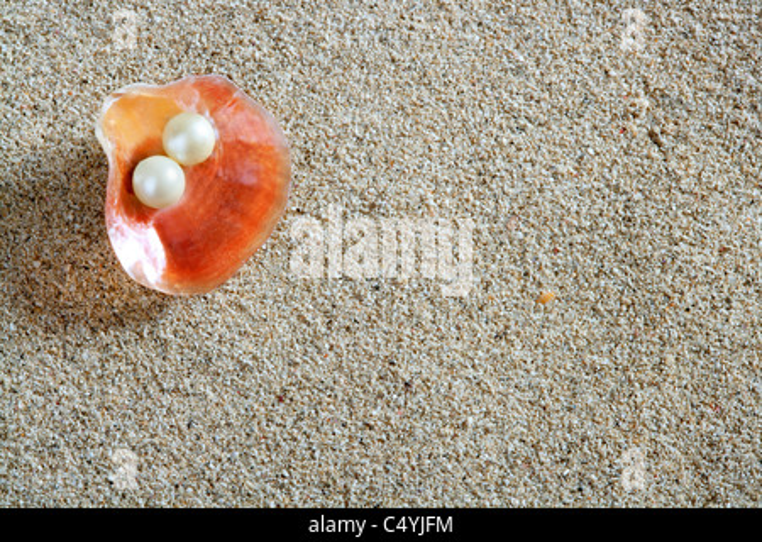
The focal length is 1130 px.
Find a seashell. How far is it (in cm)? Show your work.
Position in the image: (207, 192)
Edges: (187, 293), (197, 77)
Apparent span = √((197 - 187)² + (293 - 77)²) = 216 px
Real span ≈ 3.4 cm
Distance = focal length × real span / apparent span = 1130 × 3.4 / 216 = 17.8 cm
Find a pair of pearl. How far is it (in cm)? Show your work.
Position in the image: (180, 153)
Edges: (143, 204), (205, 117)
Apparent span = √((205 - 143)² + (204 - 117)²) = 107 px
Real span ≈ 1.6 cm
Distance = focal length × real span / apparent span = 1130 × 1.6 / 107 = 16.9 cm
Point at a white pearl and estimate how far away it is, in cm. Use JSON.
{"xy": [188, 138], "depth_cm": 17.3}
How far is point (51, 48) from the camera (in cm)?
18.9
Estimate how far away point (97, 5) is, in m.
0.190
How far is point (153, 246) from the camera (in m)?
0.178
